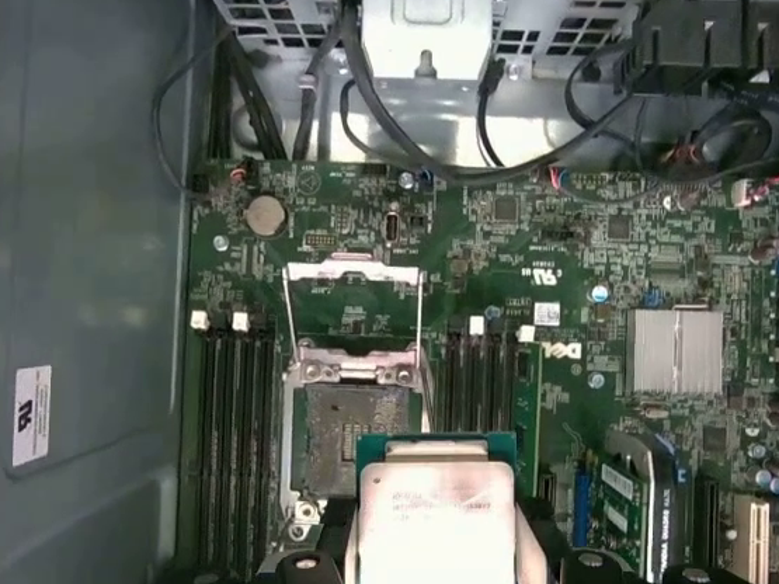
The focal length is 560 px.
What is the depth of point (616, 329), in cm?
28.3
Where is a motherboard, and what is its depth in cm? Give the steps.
Pixel: (588, 327)
Edges: (186, 363), (778, 390)
Size in the image = √((778 - 186)² + (390 - 363)²) = 593 px
Actual size ≈ 30.2 cm
Distance = focal length · actual size / size in the image = 560 · 30.2 / 593 = 28.5 cm
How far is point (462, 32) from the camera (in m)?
0.206
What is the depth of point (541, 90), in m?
0.301
